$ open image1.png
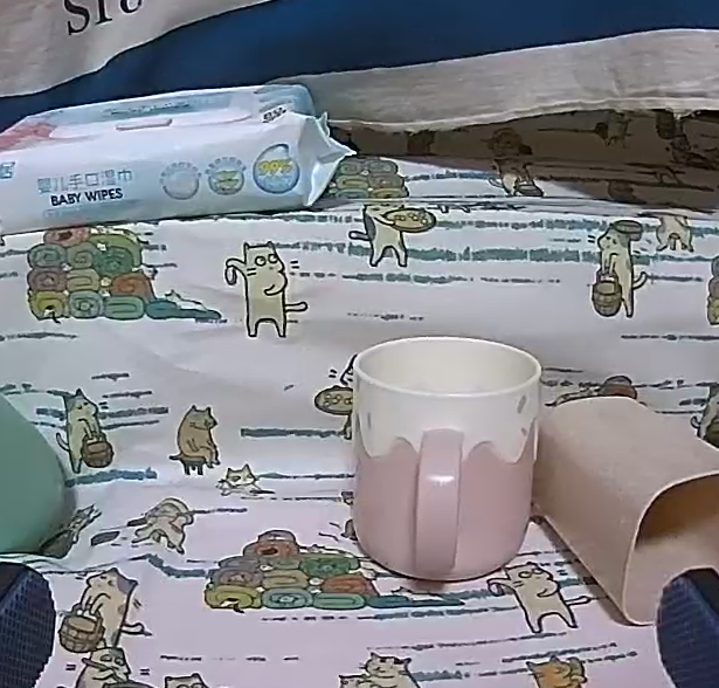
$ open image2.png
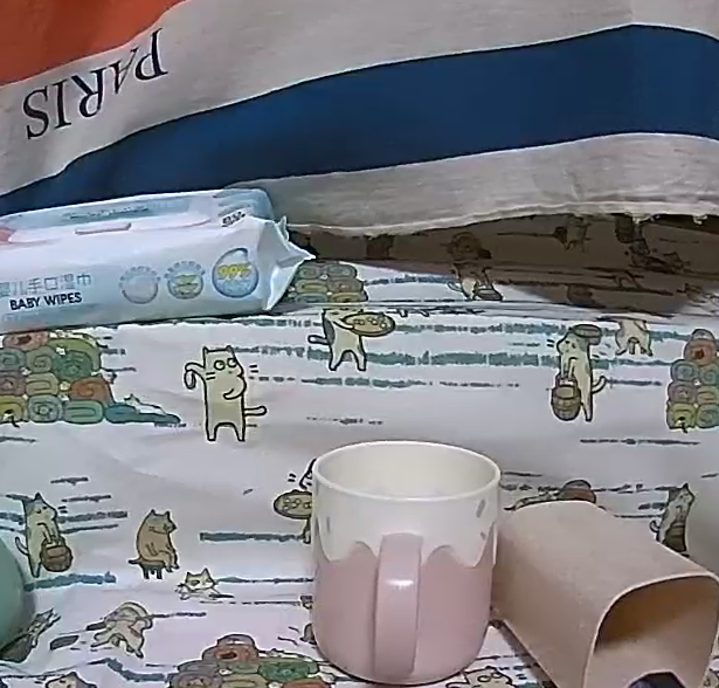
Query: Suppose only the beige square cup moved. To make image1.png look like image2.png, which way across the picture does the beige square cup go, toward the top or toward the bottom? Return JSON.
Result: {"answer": "toward the bottom"}
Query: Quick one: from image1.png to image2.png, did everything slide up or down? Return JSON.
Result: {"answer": "down"}
